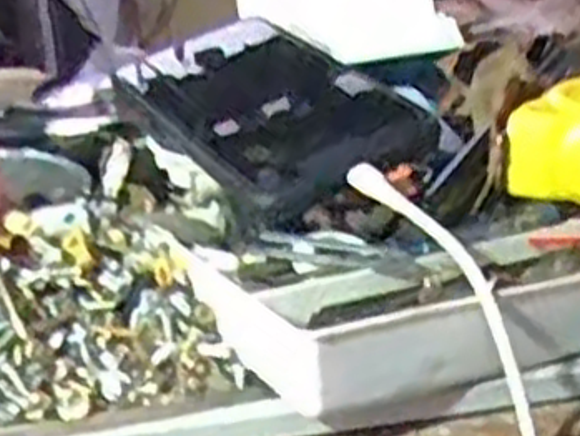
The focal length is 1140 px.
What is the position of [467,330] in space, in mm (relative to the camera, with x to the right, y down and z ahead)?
(53, 34, 340)

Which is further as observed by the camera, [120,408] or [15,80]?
[15,80]

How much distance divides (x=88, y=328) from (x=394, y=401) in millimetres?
111

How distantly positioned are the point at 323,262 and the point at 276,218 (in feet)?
0.119

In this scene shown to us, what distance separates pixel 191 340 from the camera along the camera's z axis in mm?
378

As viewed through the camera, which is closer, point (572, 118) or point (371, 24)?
point (572, 118)

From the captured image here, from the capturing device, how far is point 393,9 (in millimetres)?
612

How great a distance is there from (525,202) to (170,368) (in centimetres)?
14.5

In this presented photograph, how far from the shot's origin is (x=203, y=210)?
454 mm

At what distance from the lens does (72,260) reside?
413 mm

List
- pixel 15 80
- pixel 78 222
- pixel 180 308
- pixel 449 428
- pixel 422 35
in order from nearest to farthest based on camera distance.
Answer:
pixel 449 428
pixel 180 308
pixel 78 222
pixel 422 35
pixel 15 80

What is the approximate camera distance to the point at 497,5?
2.555 metres

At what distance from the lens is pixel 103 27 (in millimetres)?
2357

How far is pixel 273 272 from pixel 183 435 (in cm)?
7.1

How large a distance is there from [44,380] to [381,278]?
4.43 inches

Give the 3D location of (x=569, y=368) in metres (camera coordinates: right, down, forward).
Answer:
(0.089, 0.048, 0.359)

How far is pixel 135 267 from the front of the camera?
0.411 meters

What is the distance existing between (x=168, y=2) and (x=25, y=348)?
2344 mm

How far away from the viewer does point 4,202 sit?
1.509 ft

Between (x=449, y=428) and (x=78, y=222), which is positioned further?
(x=78, y=222)

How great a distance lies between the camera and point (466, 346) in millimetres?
340

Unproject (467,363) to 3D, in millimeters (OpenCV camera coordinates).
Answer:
(54, 44, 342)

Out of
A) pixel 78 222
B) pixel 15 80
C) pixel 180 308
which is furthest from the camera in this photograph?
pixel 15 80
